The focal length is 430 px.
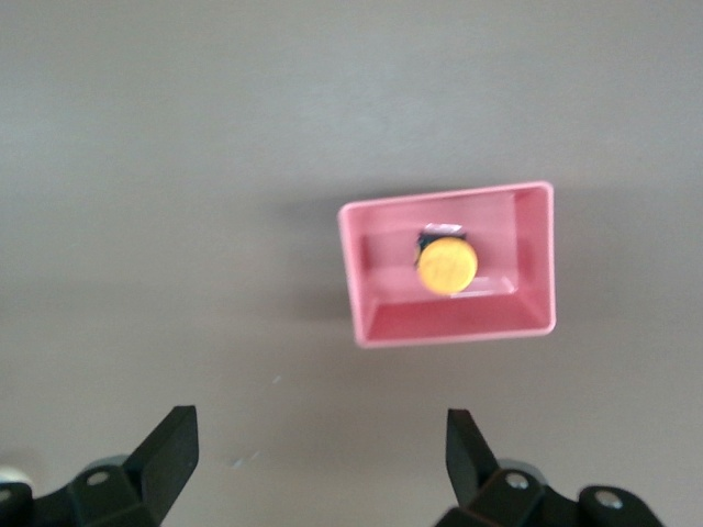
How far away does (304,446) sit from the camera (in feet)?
1.427

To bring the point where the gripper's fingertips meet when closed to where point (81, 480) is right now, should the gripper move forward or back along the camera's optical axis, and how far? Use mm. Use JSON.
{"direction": "back", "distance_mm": 61}

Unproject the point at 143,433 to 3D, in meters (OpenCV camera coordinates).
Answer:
(-0.228, 0.181, 0.455)

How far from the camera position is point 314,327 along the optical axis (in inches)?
15.88

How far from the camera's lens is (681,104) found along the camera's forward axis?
0.324 metres

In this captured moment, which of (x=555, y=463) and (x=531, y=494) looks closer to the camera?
(x=531, y=494)

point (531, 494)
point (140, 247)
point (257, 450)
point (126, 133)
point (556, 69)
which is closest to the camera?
point (531, 494)

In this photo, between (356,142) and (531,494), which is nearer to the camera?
(531,494)

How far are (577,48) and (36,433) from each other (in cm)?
65.3

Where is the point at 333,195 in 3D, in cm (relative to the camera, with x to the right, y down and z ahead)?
(-1.8, -6.0, 37.2)

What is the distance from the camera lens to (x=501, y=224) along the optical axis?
0.358 m

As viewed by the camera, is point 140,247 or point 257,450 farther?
point 257,450

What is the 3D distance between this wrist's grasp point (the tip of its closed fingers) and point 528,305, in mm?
238

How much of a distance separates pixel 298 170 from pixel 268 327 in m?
0.151

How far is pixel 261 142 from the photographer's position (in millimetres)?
368

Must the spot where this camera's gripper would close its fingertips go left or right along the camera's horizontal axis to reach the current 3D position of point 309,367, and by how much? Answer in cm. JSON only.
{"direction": "left", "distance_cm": 3.3}

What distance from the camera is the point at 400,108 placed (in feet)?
1.141

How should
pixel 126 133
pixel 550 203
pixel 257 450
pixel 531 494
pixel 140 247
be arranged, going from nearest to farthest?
1. pixel 531 494
2. pixel 550 203
3. pixel 126 133
4. pixel 140 247
5. pixel 257 450

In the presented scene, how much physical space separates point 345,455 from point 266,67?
0.373 m

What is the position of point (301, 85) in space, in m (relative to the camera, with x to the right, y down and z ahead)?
(-0.044, -0.150, 0.353)

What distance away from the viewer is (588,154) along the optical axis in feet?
1.114

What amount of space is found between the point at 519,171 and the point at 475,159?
0.037 metres

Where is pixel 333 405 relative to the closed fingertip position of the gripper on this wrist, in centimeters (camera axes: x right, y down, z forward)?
(-1.0, 7.9, 25.7)

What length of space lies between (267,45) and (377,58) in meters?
0.092

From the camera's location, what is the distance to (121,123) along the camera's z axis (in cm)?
37.8

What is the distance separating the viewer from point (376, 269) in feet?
1.248
